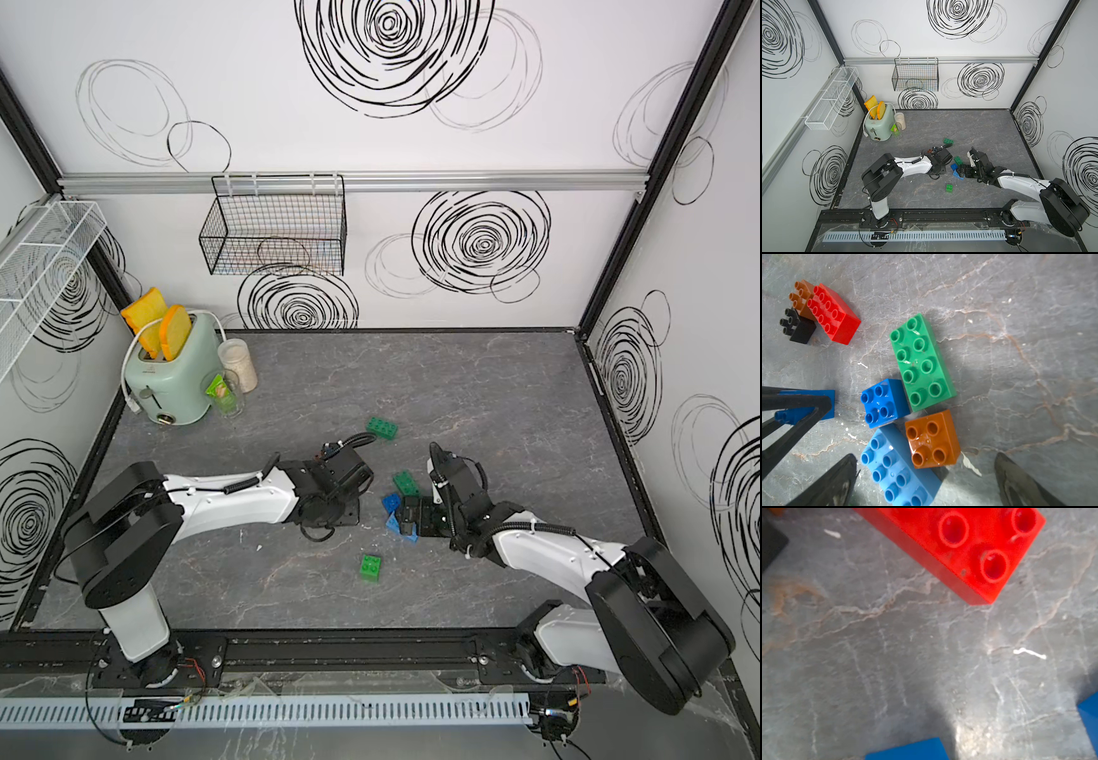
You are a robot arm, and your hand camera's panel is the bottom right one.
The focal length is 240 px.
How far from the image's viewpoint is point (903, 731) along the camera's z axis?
9.8 centimetres

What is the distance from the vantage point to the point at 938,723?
0.331 feet

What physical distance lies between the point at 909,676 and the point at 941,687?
14mm

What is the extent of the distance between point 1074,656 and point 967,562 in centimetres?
7.0

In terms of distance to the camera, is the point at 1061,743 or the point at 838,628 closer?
the point at 838,628

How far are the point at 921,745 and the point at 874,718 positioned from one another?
2.2 cm

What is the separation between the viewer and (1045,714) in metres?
0.112

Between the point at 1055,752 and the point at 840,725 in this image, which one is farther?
the point at 1055,752

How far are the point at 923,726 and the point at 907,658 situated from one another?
0.092ft

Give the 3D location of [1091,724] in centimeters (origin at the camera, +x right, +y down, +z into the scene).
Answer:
(7.1, 3.8, 11.1)

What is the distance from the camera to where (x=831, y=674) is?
9.0 cm

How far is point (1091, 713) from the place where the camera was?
107mm

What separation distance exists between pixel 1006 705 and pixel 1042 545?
0.065 meters

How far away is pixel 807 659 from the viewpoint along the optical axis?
87 millimetres

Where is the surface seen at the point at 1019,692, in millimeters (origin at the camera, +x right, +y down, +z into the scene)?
(39, 24, 108)

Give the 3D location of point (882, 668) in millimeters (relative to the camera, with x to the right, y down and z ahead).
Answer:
(-19, 13, 94)

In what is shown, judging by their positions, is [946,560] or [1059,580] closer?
[946,560]

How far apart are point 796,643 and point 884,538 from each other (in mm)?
49

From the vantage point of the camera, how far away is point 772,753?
0.087m

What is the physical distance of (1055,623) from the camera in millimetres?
108

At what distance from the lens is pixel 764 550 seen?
7.3cm
